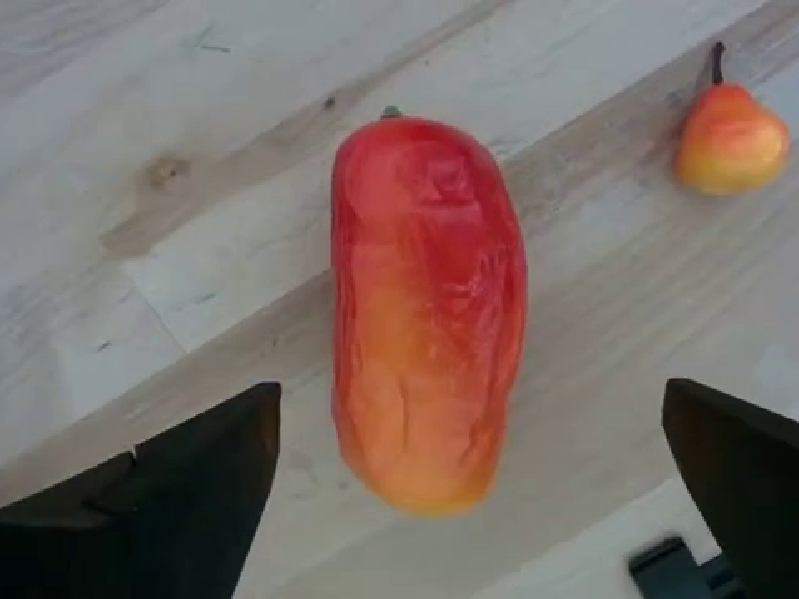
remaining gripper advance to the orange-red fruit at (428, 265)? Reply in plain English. Around 3.6 centimetres to go.
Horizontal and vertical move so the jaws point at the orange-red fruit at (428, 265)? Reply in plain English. Translate 0.8 centimetres to the left and 1.8 centimetres up.
